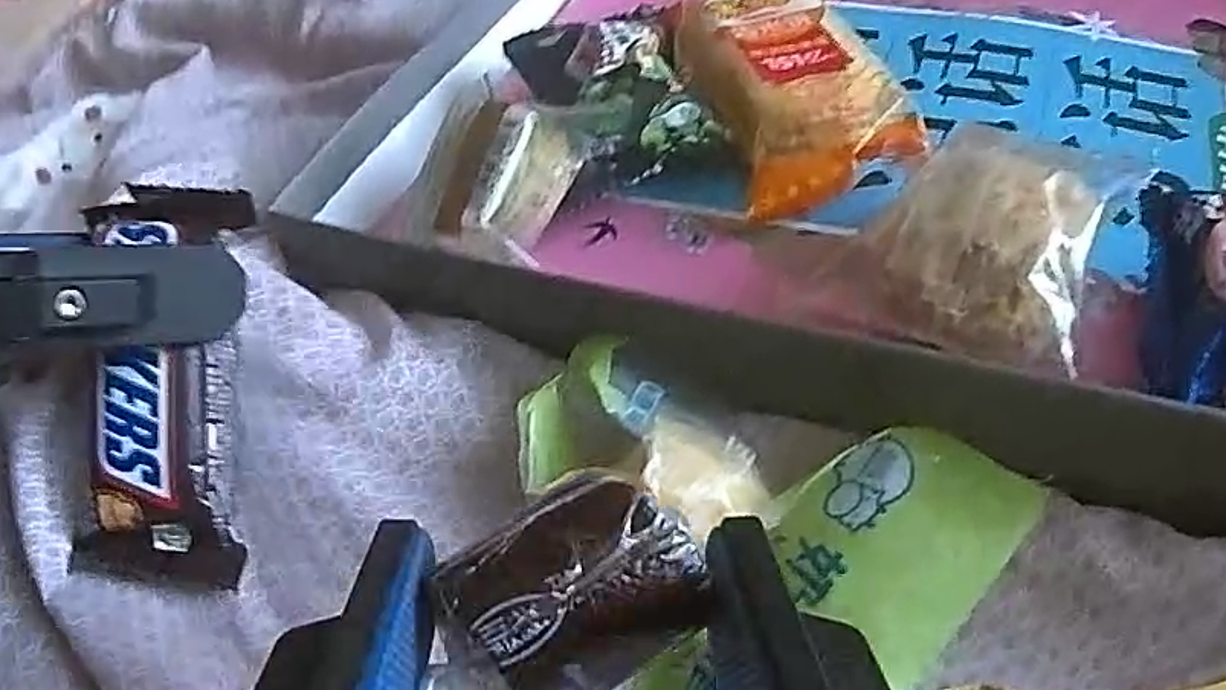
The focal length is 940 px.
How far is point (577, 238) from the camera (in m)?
0.240
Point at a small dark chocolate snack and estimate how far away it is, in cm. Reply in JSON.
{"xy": [570, 586], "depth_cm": 10.7}
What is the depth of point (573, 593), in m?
0.107
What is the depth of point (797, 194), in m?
0.218
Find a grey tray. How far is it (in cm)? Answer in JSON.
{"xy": [890, 357], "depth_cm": 15.6}
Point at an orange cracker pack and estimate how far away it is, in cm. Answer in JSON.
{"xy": [799, 106], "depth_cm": 22.1}
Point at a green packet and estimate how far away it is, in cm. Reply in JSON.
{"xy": [875, 533], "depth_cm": 15.1}
